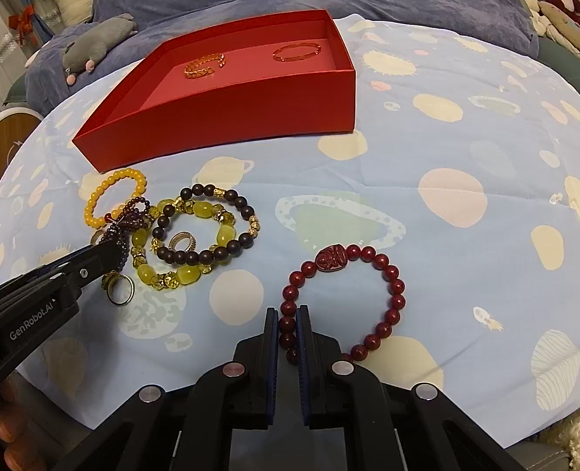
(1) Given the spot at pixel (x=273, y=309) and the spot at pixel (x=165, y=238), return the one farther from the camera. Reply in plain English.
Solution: The spot at pixel (x=165, y=238) is the farther one.
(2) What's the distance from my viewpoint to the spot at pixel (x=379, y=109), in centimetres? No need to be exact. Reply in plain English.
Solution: Approximately 20 cm.
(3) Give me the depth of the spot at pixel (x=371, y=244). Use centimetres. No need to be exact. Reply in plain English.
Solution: 14 cm from the camera.
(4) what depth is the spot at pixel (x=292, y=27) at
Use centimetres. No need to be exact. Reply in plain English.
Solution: It's roughly 29 cm from the lens.
